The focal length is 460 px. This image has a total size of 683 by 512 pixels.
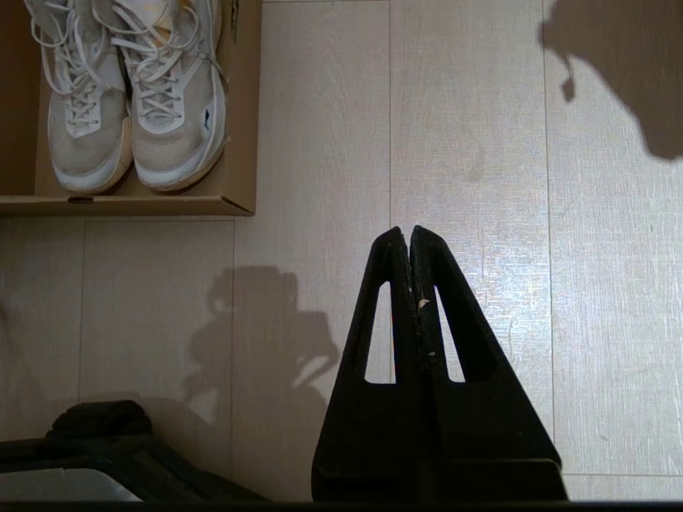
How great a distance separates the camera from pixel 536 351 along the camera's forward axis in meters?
0.576

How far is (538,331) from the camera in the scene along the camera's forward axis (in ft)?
1.893

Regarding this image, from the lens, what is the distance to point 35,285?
0.644 m

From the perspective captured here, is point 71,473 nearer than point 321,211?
Yes

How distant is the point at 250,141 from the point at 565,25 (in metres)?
0.448

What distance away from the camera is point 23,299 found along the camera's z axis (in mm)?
644

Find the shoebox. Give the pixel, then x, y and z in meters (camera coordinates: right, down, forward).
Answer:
(225, 207), at (-0.135, -0.059, 0.552)

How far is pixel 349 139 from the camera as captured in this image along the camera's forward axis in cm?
61.6

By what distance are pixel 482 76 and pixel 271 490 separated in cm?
61.1

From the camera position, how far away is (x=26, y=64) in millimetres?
644

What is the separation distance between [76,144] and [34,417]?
14.41 inches

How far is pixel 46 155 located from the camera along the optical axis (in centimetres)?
65.3

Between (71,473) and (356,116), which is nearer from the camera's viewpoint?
(71,473)

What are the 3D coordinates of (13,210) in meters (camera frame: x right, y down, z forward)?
(-0.407, -0.057, 0.593)

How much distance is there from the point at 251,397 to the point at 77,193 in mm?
355

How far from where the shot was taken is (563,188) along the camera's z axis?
1.917ft

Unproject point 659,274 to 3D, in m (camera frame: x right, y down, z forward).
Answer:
(0.415, 0.024, 0.568)
